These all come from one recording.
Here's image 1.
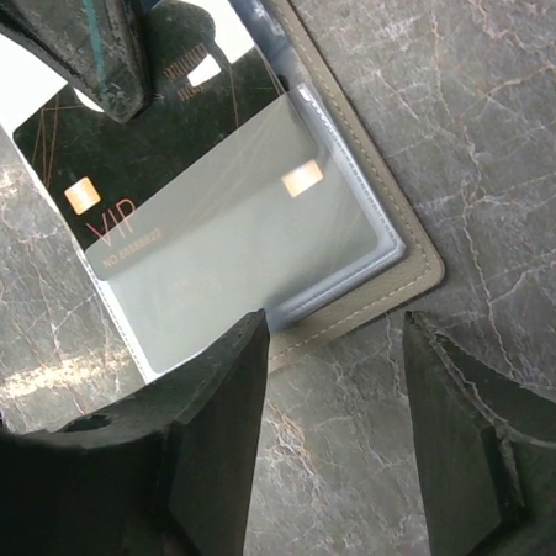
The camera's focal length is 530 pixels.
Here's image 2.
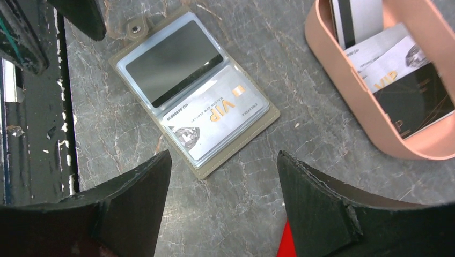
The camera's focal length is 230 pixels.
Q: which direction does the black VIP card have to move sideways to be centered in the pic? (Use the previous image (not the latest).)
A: right
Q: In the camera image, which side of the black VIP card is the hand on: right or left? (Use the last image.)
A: left
